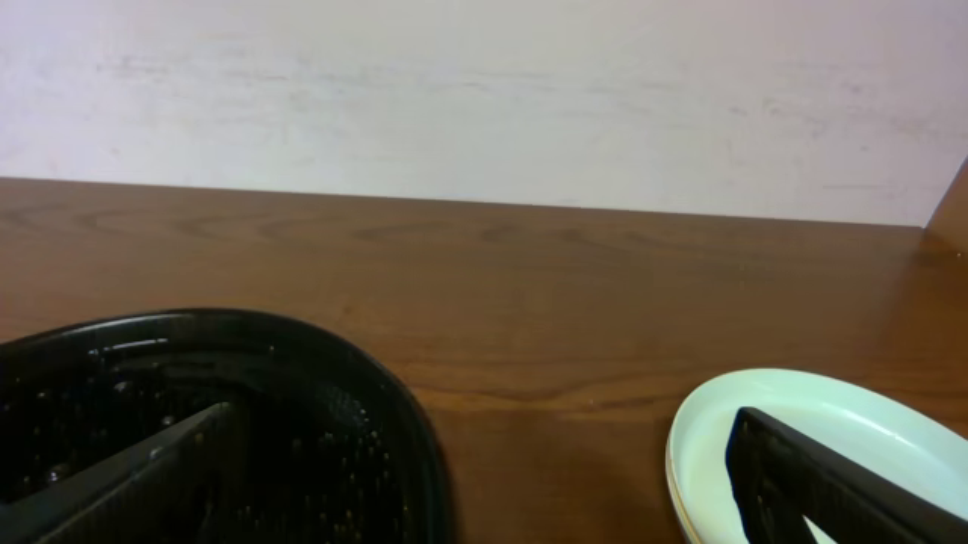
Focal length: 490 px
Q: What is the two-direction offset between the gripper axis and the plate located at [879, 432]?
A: 9.7 inches to the right, 5.7 inches down
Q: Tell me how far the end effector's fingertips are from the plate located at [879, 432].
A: 12.9 inches
